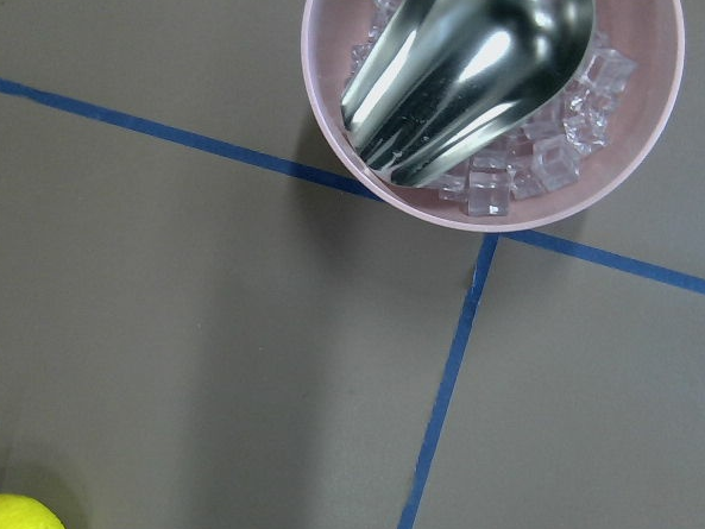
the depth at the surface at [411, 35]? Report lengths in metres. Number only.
0.307
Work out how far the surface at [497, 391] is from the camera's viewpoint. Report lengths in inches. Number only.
15.2
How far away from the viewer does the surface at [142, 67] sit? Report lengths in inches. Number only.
15.6
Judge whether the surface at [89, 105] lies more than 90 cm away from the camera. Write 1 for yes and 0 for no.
0
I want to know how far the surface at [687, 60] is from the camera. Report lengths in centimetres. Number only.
37.7
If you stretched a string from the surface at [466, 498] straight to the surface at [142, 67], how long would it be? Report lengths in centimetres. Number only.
38.5
